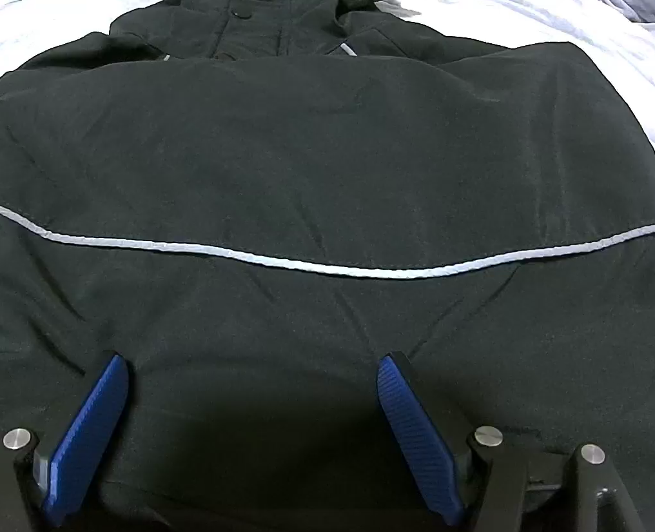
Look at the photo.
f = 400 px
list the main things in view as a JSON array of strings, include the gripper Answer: ["dark jacket", "white bedding", "robot gripper"]
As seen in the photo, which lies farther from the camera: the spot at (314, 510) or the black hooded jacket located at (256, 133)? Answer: the black hooded jacket located at (256, 133)
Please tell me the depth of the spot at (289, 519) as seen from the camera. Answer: The depth is 3.4 inches.
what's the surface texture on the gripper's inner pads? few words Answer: fine ridges
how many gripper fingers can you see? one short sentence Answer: Two gripper fingers are visible.
